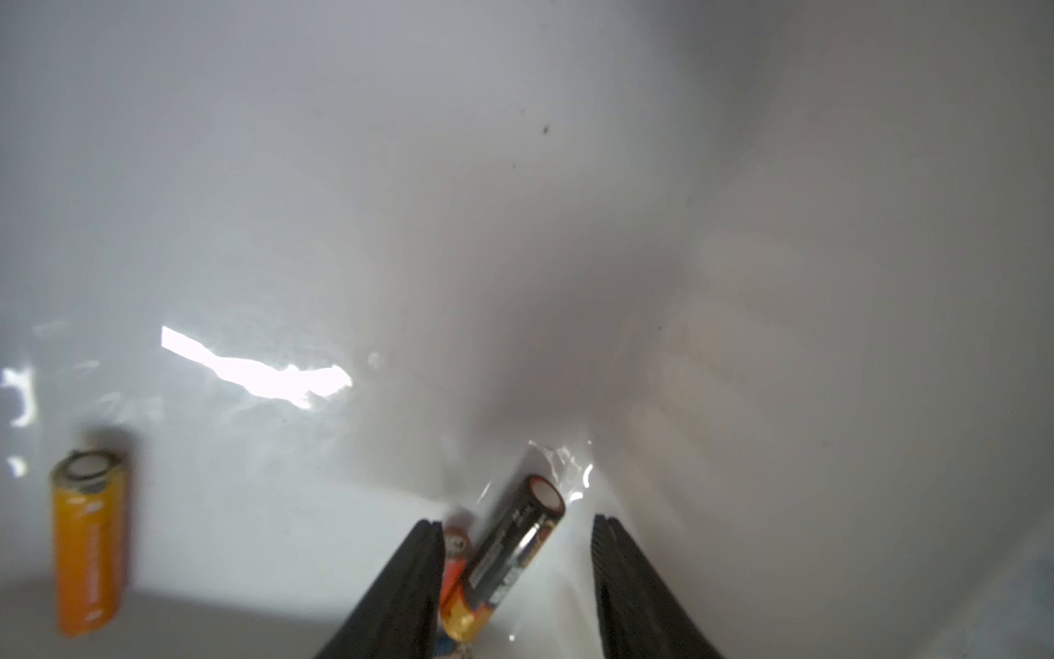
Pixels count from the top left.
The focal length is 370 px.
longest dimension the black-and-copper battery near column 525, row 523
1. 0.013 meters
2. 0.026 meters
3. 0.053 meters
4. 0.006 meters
3
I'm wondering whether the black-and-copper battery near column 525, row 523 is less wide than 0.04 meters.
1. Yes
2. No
1
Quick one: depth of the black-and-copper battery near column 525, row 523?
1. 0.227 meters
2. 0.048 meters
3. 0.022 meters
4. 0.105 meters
4
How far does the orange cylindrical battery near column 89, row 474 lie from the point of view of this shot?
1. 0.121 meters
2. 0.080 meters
2
